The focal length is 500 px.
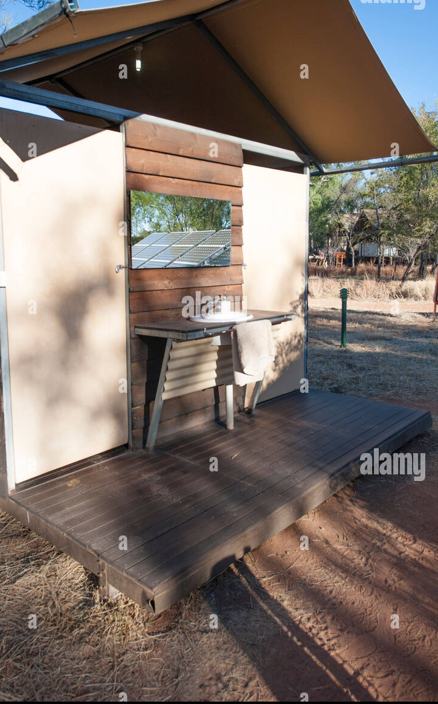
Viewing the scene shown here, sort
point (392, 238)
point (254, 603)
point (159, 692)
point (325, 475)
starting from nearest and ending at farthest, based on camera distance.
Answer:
point (159, 692) < point (254, 603) < point (325, 475) < point (392, 238)

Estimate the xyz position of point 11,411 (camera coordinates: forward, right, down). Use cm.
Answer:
(260, -108, 31)

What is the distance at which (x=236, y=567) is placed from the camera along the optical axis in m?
2.43

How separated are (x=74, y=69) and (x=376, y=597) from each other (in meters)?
3.70

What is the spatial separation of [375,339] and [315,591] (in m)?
6.61

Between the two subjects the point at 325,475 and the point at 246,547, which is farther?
the point at 325,475

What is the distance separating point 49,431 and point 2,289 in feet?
2.74

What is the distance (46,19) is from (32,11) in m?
5.31

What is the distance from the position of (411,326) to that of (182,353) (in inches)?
293

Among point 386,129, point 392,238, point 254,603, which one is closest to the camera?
point 254,603

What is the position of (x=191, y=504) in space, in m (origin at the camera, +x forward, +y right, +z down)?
(2.57, -0.14, 0.78)

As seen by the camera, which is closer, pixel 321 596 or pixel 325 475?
pixel 321 596

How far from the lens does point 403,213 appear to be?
51.8 feet

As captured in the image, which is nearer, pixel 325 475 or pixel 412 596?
pixel 412 596

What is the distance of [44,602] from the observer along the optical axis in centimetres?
212

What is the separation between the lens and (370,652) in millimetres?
1909

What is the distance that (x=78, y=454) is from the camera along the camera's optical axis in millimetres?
2989

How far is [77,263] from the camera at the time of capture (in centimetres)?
283

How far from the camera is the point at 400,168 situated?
52.7 feet

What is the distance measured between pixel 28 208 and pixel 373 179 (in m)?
16.7

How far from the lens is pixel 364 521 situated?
9.47 feet

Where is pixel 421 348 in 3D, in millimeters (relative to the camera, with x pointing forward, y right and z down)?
(7623, 3098, -60)

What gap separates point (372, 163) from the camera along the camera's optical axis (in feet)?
14.5
